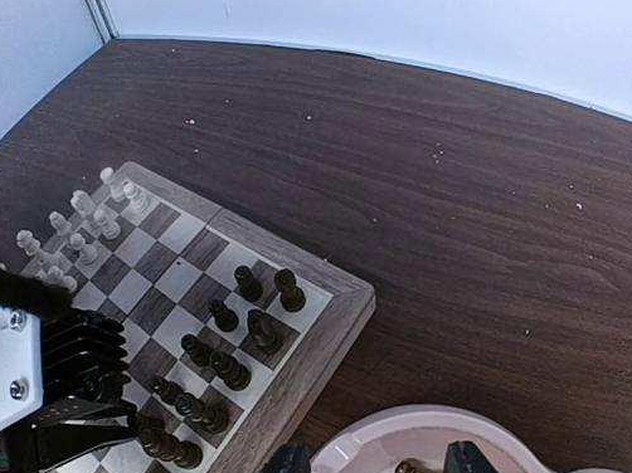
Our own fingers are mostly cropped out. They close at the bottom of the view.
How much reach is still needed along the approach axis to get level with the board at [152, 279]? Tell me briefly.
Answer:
Still 7.5 inches.
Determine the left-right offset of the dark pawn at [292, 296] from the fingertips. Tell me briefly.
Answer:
2.0 inches to the left or so.
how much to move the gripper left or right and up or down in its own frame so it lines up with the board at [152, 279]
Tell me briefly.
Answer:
You'd move 6.5 inches to the left and 2.4 inches down.
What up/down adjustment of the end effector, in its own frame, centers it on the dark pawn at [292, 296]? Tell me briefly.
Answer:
Shift 2.2 inches down.
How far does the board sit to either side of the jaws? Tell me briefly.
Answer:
6.5 inches to the left, approximately.
